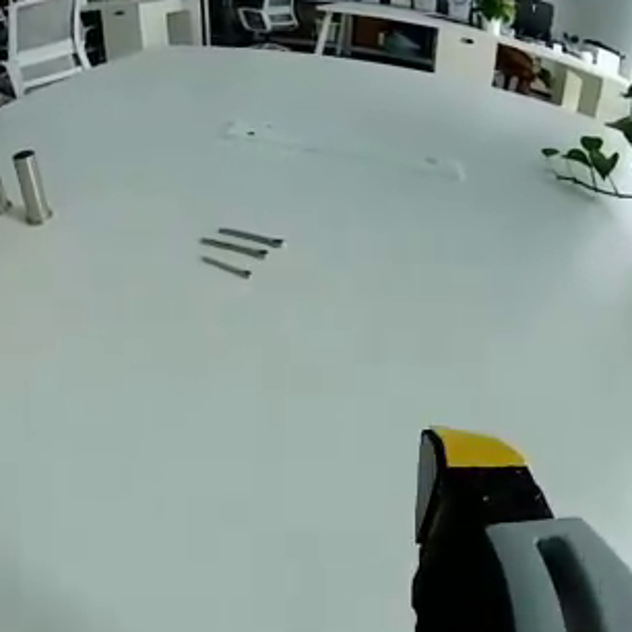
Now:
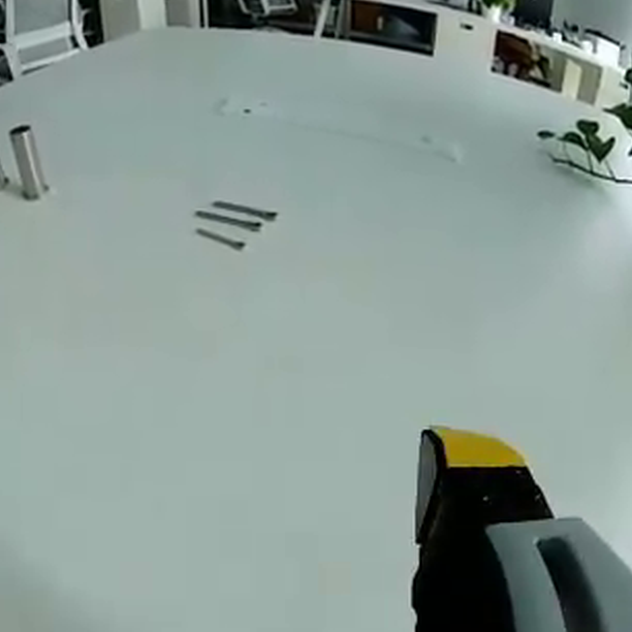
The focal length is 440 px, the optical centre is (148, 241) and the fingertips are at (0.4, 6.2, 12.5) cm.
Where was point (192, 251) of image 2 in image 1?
[196, 276]
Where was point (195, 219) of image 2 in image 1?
[200, 246]
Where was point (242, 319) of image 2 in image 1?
[248, 346]
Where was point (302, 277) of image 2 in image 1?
[308, 304]
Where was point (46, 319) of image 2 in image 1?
[51, 345]
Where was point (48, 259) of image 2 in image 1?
[52, 285]
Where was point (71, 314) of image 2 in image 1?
[76, 341]
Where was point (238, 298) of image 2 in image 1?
[244, 326]
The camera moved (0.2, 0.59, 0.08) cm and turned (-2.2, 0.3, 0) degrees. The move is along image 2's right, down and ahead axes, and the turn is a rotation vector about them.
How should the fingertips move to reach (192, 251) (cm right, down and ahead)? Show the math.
Same point in image 1: (196, 276)
Lens distortion: small
With the camera's turn undone = (196, 276) rotated by (2.2, -0.3, 0) degrees = (194, 259)
Disparity in y = 259 - 251 = 8 px, too small to triangulate
Depth by eye ≈ 30.3 cm
Right of the camera = (x - centre x) × depth / focal length = (192 - 148) × 30.3 / 440 = 3.0 cm
Down from the camera = (y - centre y) × depth / focal length = (251 - 241) × 30.3 / 440 = 0.7 cm
Offset = (right, down, depth) - fingertips = (3.0, 0.7, 30.3) - (0.4, 6.2, 12.5) = (2.6, -5.5, 17.8) cm
Between the fingers? no
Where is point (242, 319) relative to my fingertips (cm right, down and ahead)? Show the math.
Same point in image 1: (248, 346)
Lens distortion: small
With the camera's turn undone = (248, 346) rotated by (2.2, -0.3, 0) degrees = (245, 328)
Disparity in y = 328 - 319 = 9 px, too small to triangulate
Depth by eye ≈ 24.8 cm
Right of the camera = (x - centre x) × depth / focal length = (242 - 148) × 24.8 / 440 = 5.3 cm
Down from the camera = (y - centre y) × depth / focal length = (319 - 241) × 24.8 / 440 = 4.4 cm
Offset = (right, down, depth) - fingertips = (5.3, 4.4, 24.8) - (0.4, 6.2, 12.5) = (4.9, -1.8, 12.3) cm
Between the fingers? no
